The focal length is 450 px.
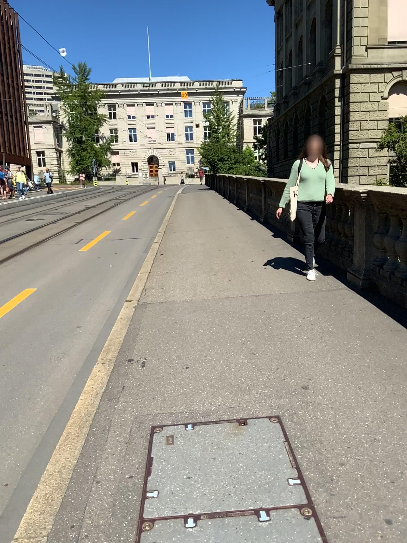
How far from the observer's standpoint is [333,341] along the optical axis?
141 inches

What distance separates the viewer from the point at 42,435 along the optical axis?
8.71ft

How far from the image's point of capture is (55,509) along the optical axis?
6.43 feet

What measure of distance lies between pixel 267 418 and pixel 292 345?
1105 mm

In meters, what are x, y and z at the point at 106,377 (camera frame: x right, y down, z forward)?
(-0.70, 0.77, 3.22)

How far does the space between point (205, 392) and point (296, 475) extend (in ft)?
3.06

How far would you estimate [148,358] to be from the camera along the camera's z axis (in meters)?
3.49

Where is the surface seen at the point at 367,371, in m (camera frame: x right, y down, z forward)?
(1.09, 0.68, 3.04)

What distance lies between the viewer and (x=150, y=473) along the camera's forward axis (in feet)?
7.04

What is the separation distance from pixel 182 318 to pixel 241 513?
2.63m

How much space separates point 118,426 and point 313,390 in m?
1.20

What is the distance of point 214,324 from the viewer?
4.16 metres

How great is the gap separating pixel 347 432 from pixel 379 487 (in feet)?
1.36

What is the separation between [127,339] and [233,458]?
191 centimetres

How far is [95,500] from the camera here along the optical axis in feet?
6.55

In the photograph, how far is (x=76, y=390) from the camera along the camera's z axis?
3094mm

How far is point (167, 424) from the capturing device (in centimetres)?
254

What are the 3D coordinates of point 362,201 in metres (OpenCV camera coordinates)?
(1.67, -0.72, 4.77)
